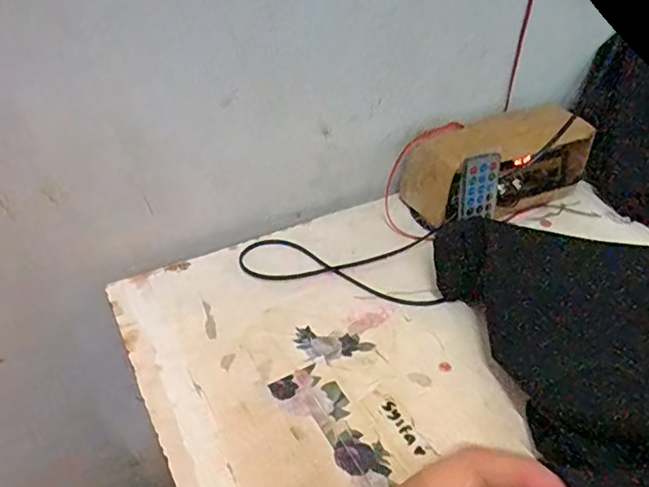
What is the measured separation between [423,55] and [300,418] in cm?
35.1

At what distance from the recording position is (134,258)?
50.0 cm

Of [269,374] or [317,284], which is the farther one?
[317,284]

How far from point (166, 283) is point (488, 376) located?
27.6 cm

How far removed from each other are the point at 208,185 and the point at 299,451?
240 millimetres

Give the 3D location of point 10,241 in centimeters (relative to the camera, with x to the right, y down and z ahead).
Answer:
(-23.9, -0.2, 42.0)

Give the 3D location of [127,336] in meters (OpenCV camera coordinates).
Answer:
(-0.155, 0.073, 0.435)

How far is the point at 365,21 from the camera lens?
476mm

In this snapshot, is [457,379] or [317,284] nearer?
[457,379]

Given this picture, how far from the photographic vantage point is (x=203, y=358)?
0.425m

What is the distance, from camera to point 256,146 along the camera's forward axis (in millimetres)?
488

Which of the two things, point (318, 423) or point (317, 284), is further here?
point (317, 284)

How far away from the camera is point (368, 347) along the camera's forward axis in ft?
1.426

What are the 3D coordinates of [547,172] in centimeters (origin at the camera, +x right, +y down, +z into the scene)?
(23.1, -7.4, 57.4)

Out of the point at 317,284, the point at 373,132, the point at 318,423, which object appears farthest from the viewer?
the point at 373,132

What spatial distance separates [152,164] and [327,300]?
0.181 metres

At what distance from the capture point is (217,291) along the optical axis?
0.476 meters

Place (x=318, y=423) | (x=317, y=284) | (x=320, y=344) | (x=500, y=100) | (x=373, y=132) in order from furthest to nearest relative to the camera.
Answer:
(x=500, y=100) → (x=373, y=132) → (x=317, y=284) → (x=320, y=344) → (x=318, y=423)

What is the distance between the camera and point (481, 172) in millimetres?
500

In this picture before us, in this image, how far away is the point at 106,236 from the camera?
1.542 ft

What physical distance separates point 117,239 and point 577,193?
46.5 cm

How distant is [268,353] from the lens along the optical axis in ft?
1.409

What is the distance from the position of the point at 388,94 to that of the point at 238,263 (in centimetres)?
21.5
